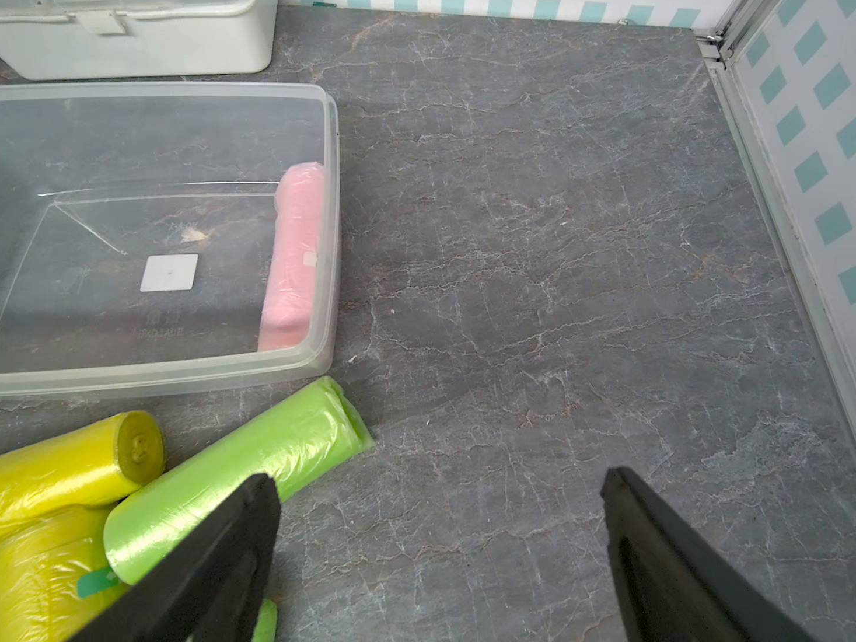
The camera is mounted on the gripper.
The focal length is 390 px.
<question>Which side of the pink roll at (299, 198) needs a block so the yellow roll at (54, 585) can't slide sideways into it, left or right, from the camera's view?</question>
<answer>left</answer>
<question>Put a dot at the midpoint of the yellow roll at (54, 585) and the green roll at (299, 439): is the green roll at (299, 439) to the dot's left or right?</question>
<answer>right</answer>
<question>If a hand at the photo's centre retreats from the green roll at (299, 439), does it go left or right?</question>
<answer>right</answer>
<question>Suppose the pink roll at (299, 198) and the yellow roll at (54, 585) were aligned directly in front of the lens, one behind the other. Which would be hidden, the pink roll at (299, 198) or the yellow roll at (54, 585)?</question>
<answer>the pink roll</answer>
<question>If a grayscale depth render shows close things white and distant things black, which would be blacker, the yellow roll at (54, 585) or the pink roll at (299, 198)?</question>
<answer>the pink roll</answer>
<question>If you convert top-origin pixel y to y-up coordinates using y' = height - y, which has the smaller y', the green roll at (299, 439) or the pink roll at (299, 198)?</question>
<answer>the green roll</answer>
